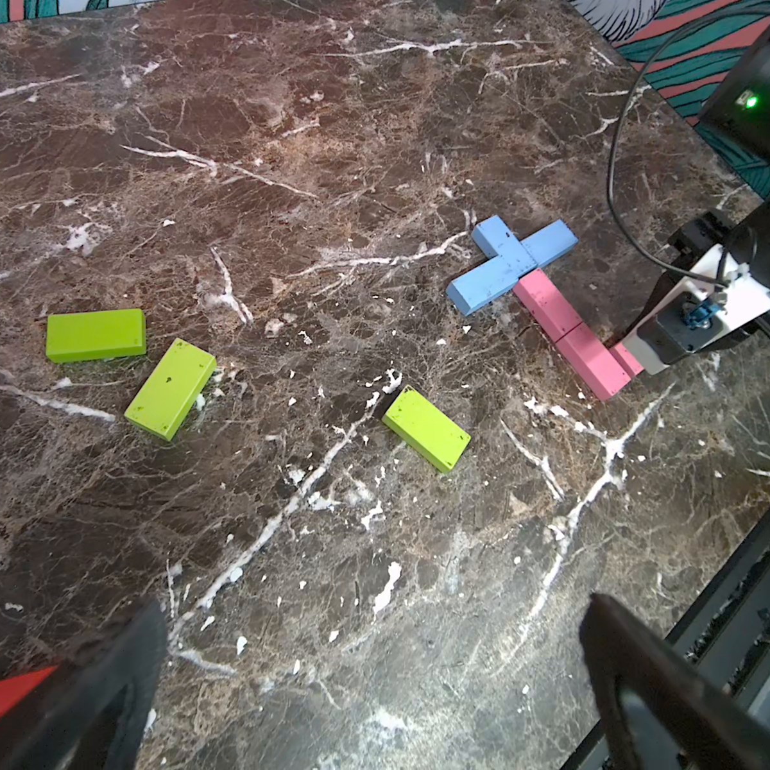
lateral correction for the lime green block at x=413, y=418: right
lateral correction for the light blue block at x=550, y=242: right
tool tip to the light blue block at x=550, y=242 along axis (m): 0.363
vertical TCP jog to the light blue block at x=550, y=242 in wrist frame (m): up by 0.006
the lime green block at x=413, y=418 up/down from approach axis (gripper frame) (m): down by 0.082
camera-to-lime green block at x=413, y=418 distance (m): 0.315
